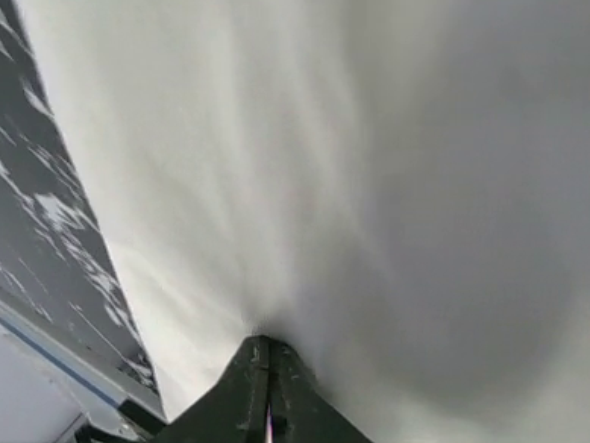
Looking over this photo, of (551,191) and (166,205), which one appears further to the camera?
(166,205)

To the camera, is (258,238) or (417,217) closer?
(417,217)

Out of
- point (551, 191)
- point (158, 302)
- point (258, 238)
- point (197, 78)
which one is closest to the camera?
point (551, 191)

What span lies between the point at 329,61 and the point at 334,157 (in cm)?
1.6

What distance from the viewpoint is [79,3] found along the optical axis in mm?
103

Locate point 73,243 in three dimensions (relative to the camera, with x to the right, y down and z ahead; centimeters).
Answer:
(-7.6, 0.8, 20.0)

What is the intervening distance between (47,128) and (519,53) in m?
0.115

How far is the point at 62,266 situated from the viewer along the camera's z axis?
0.232m

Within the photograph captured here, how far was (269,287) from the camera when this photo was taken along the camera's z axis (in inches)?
5.11

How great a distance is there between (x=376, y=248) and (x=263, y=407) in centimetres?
3.3

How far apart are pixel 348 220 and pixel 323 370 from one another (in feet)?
0.174

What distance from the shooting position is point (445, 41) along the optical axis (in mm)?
70

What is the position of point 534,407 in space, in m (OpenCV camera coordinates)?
(0.043, 0.033, 0.103)

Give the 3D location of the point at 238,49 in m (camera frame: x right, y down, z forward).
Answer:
(-0.008, -0.025, 0.090)

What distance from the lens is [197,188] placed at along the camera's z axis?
0.122 meters

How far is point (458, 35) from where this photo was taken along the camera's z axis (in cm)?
6.8

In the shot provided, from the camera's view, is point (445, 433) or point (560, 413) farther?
point (445, 433)

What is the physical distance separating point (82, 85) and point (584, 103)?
9.4cm

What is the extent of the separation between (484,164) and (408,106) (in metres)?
0.012

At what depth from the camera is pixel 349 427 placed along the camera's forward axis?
0.292 ft

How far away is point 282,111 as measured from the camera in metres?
0.093

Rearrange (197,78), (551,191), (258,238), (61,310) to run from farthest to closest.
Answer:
1. (61,310)
2. (258,238)
3. (197,78)
4. (551,191)

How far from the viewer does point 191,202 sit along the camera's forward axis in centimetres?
12.7
